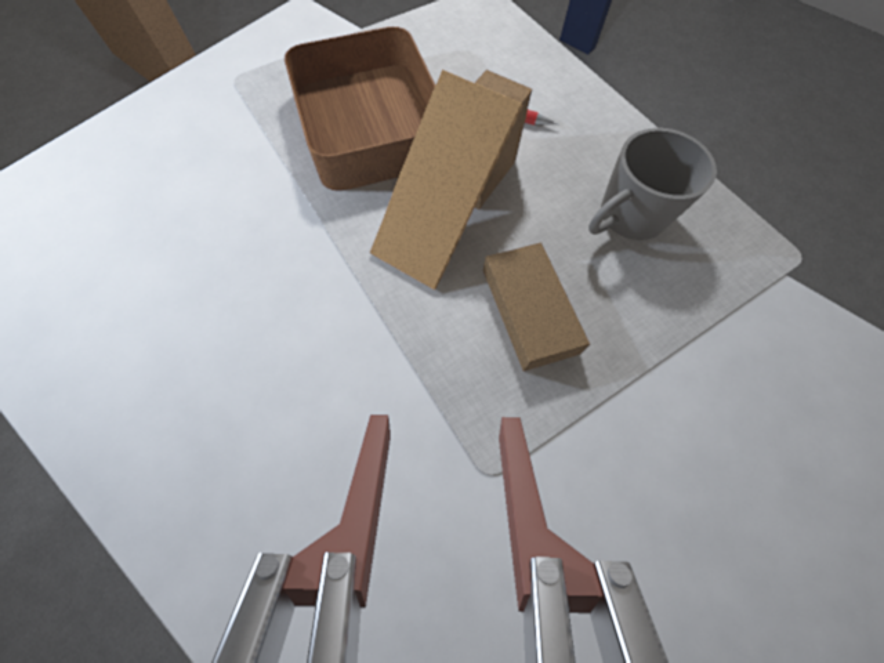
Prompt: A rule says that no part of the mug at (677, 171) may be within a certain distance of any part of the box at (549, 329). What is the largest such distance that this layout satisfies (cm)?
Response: 4.9 cm.

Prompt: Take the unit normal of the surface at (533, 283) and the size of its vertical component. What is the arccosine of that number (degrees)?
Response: 0°.

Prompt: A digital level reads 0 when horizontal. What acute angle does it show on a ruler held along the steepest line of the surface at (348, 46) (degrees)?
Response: 90°.

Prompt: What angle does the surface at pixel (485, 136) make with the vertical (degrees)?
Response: 51°.

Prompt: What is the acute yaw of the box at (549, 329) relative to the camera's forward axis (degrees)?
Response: 18°.

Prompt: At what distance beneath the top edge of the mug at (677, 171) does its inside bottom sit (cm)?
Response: 7.0 cm.

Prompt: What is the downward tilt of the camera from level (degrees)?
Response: 67°.

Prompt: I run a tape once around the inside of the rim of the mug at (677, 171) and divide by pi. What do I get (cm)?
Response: 8.3 cm.

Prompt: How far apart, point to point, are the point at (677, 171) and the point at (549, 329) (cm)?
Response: 23.4 cm.

